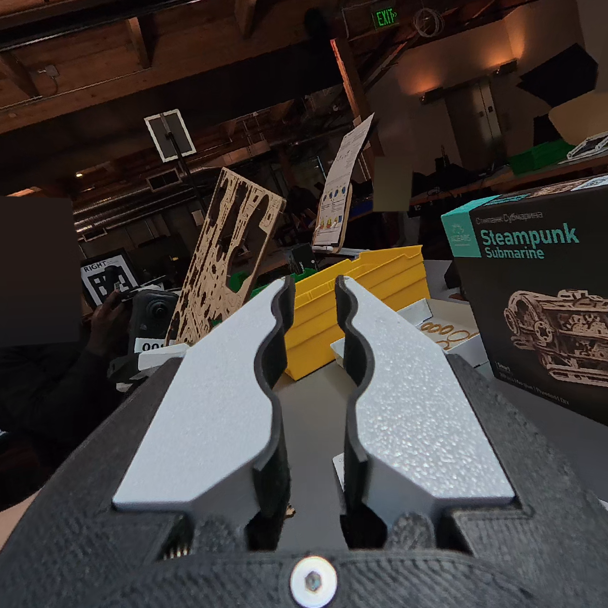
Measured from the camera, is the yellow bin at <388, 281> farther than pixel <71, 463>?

yes

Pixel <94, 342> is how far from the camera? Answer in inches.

40.1 inches or so.

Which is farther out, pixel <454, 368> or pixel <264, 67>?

Pixel <264, 67>, by depth.

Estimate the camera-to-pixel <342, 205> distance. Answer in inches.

Looks like 50.3 inches.

